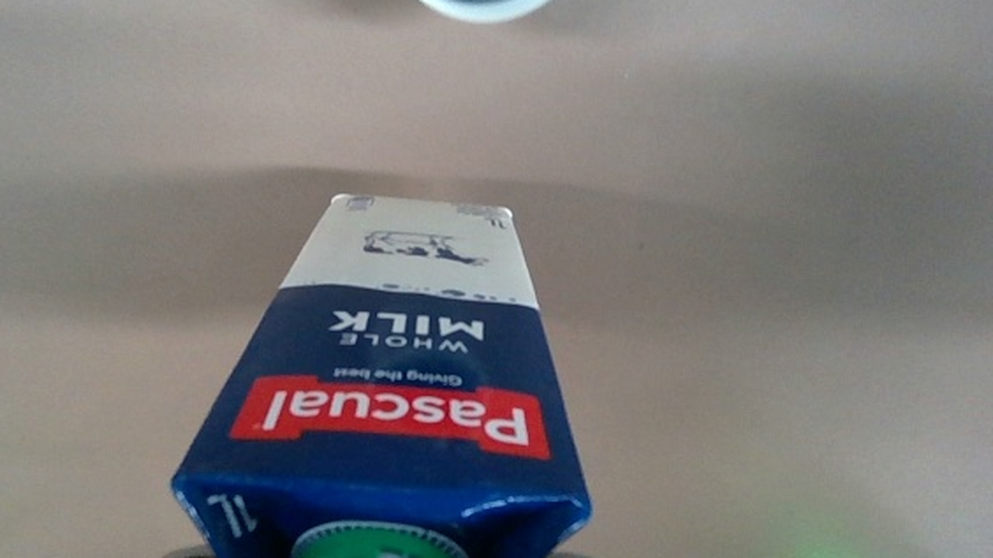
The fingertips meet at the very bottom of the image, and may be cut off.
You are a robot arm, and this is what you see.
(1) In this wrist-cam shot, should you move up or down to point straight at the milk at [402, 382]?
Solution: up
(2) How far laterally do the gripper fingers have to travel to be aligned with the milk at [402, 382]?
Solution: 4 mm right
